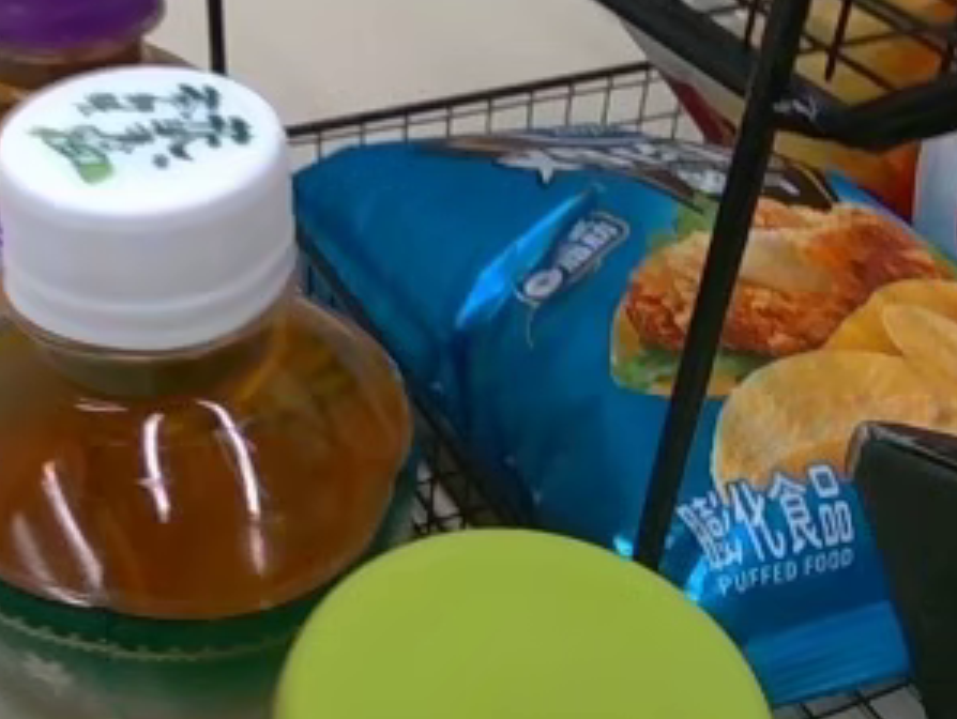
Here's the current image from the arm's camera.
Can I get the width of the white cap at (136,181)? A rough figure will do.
1 inch
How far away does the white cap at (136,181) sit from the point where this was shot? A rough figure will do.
5 inches
